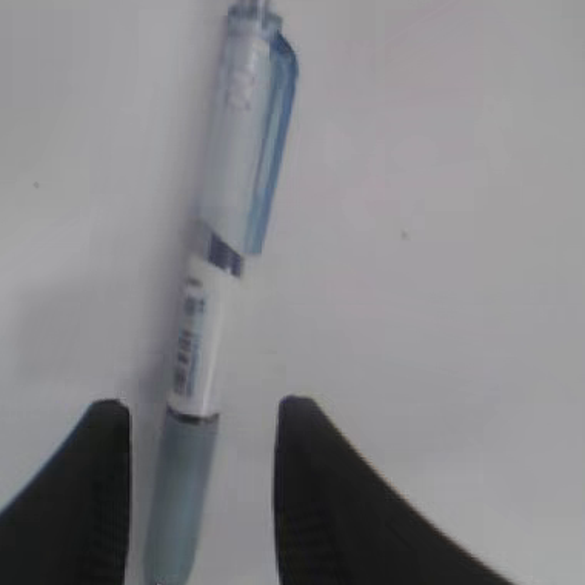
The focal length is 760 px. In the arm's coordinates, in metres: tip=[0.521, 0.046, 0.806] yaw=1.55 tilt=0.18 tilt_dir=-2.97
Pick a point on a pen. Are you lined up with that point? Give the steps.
Pen: pixel (203, 371)
Where the gripper would land: (206, 374)
Offset right in the image ≈ -0.001 m
Offset up in the image ≈ 0.000 m
Image right, in the arm's axes = (cos(yaw), sin(yaw)) = (cos(1.55), sin(1.55)) = (0.021, 1.000)
Image up, in the arm's axes = (-sin(yaw), cos(yaw)) = (-1.000, 0.021)
Move = offset right × image right + offset up × image up = -0.001 × (0.021, 1.000) + 0.000 × (-1.000, 0.021) = (0.000, -0.001) m
Goal = tip + move = (0.521, 0.046) + (0.000, -0.001) = (0.521, 0.045) m
Length of the move = √(0.000² + (-0.001)²) = 0.001 m
Lined up (within 0.02 m)? 0.001 < 0.02, so yes
